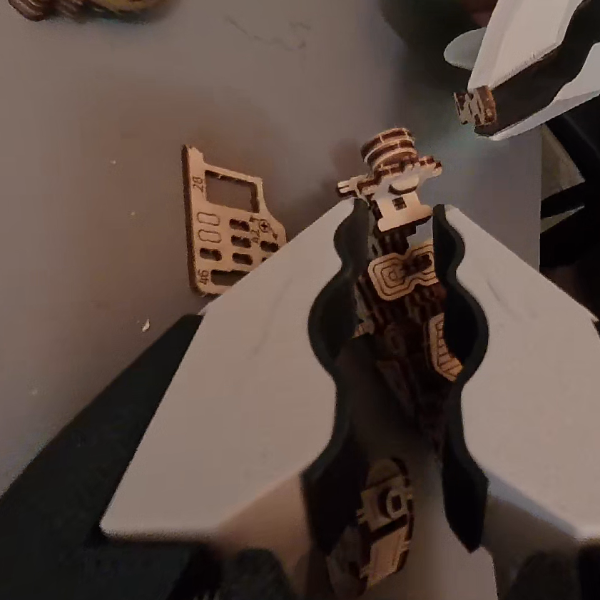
depth of the spot at x=272, y=166
I need it in inches. Return JSON. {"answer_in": 6.6}
Any idea how far the spot at x=251, y=387 is from the spot at x=377, y=496? I need it in inches. Return JSON. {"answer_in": 3.0}
What distance separates the spot at x=546, y=573 from the camera? I need it in inches. Return JSON. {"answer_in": 2.3}
Say the depth of the spot at x=251, y=387. I need it in inches. Return JSON. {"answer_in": 3.4}
Depth to the spot at x=377, y=496, please. I need it in inches. Return JSON. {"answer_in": 5.8}
How far does the camera sit from the spot at x=509, y=479? I need it in inches. Return JSON. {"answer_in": 2.6}
What's the spatial distance between the spot at x=509, y=479 and the spot at x=546, y=573? I need it in inches. Return JSON. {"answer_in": 0.5}
